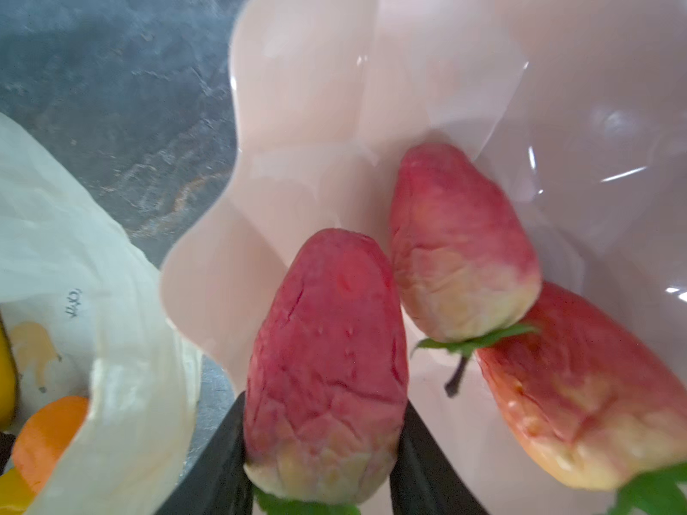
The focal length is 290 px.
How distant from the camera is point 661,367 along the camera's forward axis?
0.10 meters

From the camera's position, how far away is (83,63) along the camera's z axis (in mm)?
184

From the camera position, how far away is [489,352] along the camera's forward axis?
112mm

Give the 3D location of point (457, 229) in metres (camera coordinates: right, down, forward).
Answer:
(0.036, -0.008, 0.096)

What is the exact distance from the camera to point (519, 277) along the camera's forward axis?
0.09m

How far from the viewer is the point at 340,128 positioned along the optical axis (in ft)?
0.37

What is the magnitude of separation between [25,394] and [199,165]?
26.4cm

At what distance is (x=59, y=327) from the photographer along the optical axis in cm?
21.8

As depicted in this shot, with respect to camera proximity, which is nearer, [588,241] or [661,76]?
[661,76]

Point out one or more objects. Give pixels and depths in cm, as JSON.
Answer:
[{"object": "orange tangerine", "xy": [47, 436], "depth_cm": 19.1}, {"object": "pink bowl", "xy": [319, 88], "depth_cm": 9.8}, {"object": "red fruit", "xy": [325, 322], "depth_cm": 7.3}]

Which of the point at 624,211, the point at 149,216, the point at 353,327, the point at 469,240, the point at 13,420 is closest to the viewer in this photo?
the point at 353,327

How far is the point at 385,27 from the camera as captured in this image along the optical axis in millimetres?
89

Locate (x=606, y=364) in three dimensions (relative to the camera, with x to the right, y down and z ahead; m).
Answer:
(0.080, 0.030, 0.096)

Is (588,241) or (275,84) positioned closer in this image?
(275,84)

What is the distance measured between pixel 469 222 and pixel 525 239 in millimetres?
19

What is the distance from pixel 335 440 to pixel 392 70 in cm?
10.6

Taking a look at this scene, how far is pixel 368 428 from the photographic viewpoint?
0.218ft

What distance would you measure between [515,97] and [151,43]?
0.21 meters
